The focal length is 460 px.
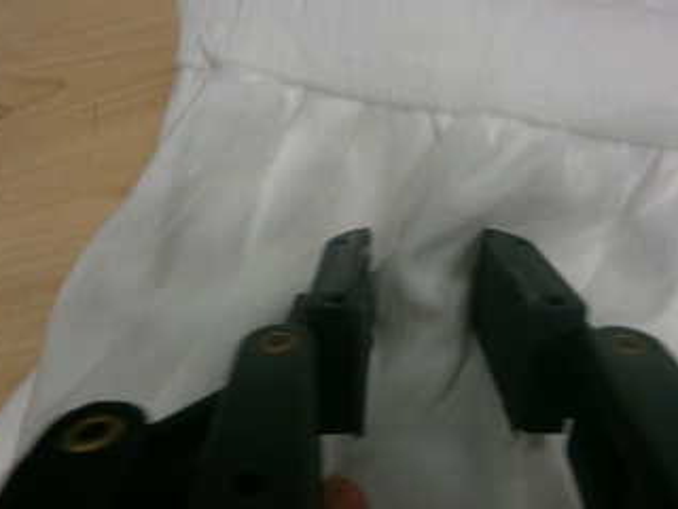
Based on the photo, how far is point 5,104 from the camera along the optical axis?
0.161 metres

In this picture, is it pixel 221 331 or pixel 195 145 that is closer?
pixel 221 331

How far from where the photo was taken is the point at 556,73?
13.0 centimetres

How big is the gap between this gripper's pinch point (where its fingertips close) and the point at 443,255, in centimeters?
1.1

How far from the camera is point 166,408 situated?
3.68 inches

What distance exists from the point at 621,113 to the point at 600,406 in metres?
0.095

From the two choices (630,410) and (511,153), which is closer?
(630,410)

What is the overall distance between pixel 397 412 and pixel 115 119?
4.97 inches

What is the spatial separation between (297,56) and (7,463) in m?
0.130

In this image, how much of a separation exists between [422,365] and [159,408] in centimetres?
5.3

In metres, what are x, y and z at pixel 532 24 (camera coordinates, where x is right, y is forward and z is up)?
(0.061, 0.139, 0.073)

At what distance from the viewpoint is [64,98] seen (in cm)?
15.9

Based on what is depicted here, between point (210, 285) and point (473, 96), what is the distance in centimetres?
9.0

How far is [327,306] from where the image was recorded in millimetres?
75

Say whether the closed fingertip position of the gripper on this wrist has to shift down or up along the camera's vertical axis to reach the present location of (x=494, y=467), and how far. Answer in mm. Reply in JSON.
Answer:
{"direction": "down", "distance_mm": 32}

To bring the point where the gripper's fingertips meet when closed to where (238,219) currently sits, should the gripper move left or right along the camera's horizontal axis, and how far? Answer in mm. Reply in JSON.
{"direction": "left", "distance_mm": 45}

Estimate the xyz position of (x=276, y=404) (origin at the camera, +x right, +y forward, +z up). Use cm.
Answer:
(-0.8, 6.0, -1.9)

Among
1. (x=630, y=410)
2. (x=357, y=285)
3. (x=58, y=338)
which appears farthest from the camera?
(x=58, y=338)

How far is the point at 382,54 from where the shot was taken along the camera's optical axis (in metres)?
0.141

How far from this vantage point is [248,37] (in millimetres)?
152

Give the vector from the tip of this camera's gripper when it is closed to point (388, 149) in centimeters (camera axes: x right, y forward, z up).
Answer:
(-0.7, 1.2, 3.6)

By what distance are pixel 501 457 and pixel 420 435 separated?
0.051 feet

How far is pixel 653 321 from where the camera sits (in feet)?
0.294

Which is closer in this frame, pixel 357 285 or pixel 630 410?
pixel 630 410

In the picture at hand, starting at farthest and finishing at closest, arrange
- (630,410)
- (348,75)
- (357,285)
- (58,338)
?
(348,75), (58,338), (357,285), (630,410)

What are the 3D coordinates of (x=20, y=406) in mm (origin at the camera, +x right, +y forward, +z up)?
(-71, 110, -34)

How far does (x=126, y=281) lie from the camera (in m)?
0.108
